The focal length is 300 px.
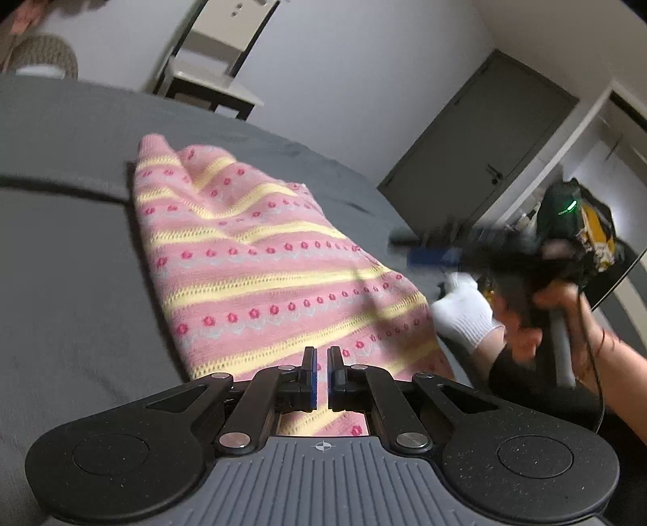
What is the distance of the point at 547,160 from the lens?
5.583 feet

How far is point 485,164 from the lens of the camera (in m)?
1.979

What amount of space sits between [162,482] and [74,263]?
0.525 ft

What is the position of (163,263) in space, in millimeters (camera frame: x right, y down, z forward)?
(-102, -11, 172)

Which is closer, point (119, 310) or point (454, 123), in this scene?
point (119, 310)

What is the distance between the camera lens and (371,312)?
27.1cm

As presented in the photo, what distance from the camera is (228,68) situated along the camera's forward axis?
1198 millimetres

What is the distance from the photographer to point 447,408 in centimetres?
7.2

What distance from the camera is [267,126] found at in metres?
1.629

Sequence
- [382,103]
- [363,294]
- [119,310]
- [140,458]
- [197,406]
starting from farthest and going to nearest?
[382,103], [363,294], [119,310], [197,406], [140,458]

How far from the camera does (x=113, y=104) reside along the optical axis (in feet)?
0.884

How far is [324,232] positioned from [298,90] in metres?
1.656

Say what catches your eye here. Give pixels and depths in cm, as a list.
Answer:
- bed (73, 251): 13.9 cm
- white sock (465, 316): 43.2 cm
- knit (259, 267): 21.3 cm

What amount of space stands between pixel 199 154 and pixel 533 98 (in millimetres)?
2673

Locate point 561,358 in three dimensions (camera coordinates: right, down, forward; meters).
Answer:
(0.215, 0.070, 0.205)

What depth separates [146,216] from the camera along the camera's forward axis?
0.608 feet

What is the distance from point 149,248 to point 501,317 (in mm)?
300

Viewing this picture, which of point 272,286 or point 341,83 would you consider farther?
point 341,83
